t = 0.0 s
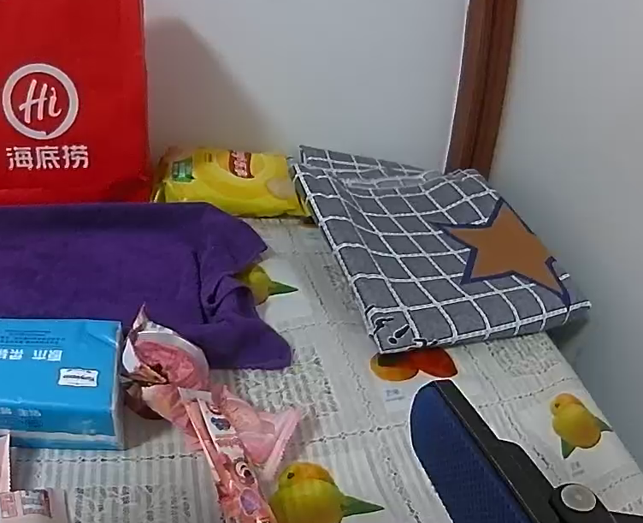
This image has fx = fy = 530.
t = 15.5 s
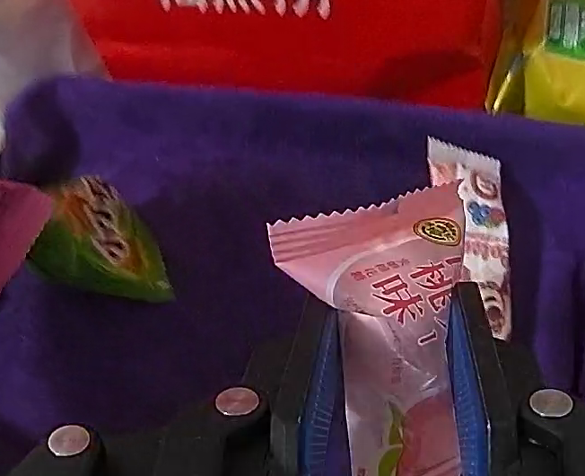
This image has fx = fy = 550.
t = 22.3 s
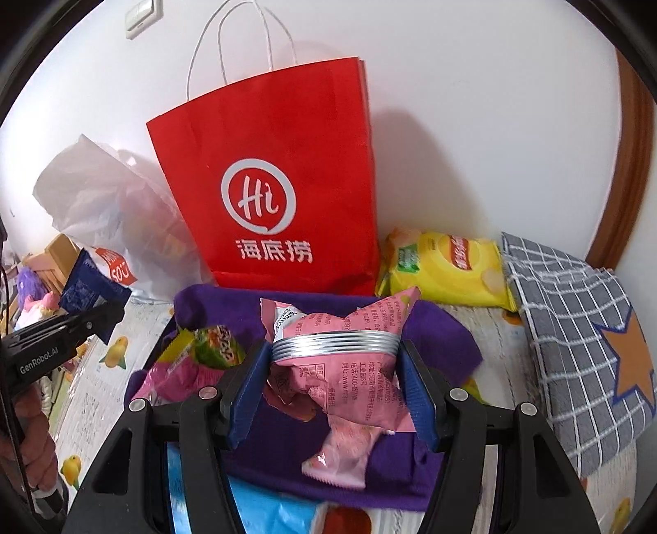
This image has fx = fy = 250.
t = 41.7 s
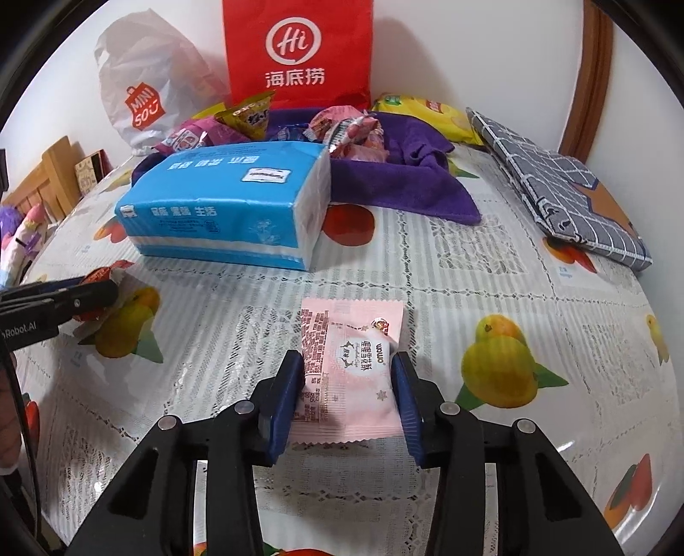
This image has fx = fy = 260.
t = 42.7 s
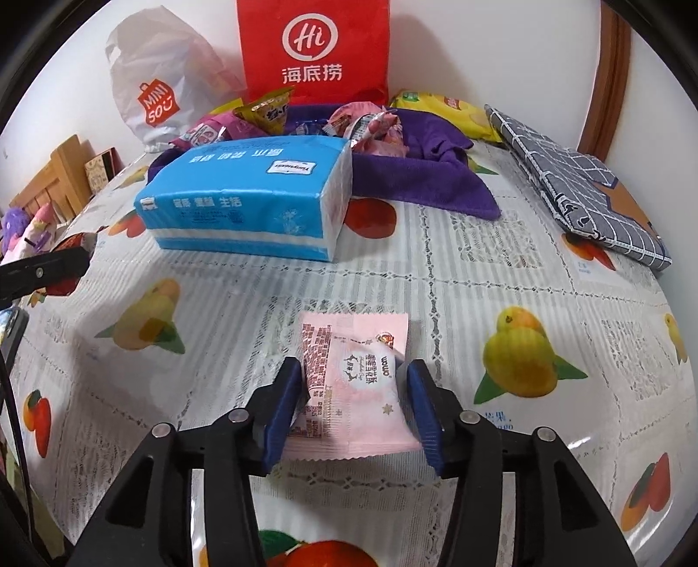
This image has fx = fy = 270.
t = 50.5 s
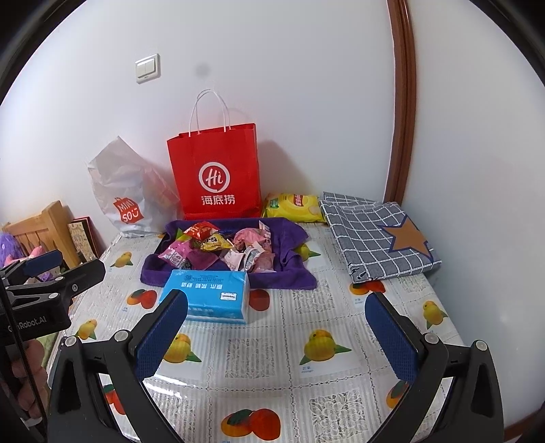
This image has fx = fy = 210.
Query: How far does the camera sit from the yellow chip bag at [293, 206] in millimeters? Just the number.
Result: 595
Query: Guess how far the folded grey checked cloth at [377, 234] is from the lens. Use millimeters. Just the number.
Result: 516
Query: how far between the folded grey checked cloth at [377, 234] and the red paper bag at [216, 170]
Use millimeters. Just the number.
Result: 451
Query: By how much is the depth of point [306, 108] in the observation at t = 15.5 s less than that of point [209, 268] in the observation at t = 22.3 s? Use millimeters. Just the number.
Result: 75
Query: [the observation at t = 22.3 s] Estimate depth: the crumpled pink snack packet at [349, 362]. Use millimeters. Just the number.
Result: 96
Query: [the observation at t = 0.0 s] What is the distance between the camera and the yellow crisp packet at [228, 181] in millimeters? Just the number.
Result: 602
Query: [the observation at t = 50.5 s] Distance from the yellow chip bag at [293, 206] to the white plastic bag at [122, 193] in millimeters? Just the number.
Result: 488
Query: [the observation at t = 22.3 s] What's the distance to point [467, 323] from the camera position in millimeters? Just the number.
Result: 272
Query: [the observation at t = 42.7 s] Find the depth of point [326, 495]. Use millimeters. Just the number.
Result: 90
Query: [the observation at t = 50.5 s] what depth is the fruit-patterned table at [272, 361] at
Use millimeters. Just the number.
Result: 284
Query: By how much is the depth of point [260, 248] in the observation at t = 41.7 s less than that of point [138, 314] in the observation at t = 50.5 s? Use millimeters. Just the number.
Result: 191
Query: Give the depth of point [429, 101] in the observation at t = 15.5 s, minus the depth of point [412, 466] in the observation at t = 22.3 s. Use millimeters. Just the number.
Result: 81
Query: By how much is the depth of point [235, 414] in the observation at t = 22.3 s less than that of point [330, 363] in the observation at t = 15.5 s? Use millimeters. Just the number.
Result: 35
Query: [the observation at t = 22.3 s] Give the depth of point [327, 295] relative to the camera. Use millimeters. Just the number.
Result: 284
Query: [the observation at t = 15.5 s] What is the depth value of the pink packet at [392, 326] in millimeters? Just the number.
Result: 111
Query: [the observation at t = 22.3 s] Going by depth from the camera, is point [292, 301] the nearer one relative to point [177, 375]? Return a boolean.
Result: False
